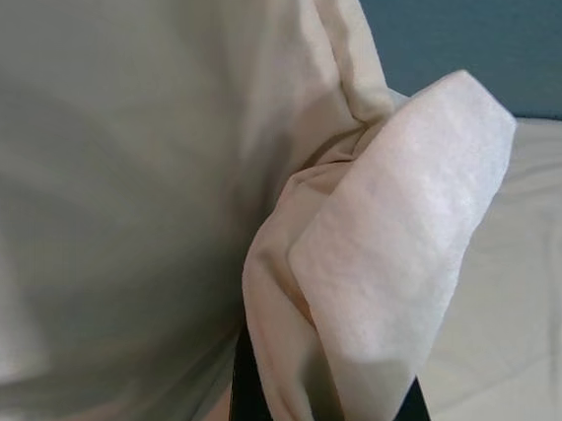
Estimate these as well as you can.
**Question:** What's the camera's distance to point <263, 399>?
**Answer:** 2.6in.

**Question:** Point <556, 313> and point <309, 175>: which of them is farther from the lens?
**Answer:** Point <556, 313>.

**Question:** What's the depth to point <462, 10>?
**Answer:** 14.6in.

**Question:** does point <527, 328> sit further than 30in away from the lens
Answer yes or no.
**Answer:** No.

